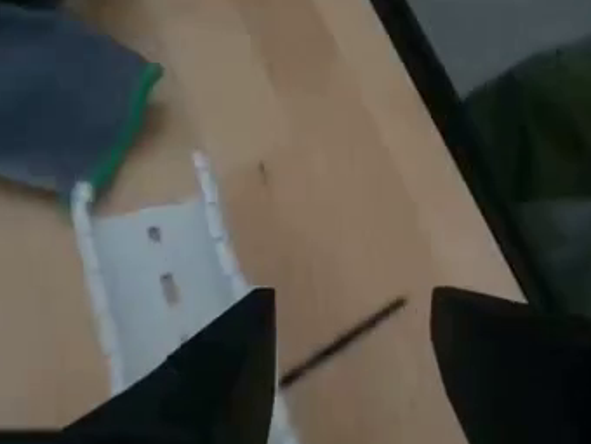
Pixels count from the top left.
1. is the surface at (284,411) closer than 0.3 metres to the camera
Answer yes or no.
Yes.
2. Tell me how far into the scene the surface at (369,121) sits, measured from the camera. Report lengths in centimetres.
27.8 centimetres.
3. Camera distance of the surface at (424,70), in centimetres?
29.0 centimetres.
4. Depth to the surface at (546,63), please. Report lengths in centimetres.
58.6 centimetres.
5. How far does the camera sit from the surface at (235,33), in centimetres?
28.4 centimetres.
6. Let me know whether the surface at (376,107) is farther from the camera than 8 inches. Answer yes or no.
Yes.
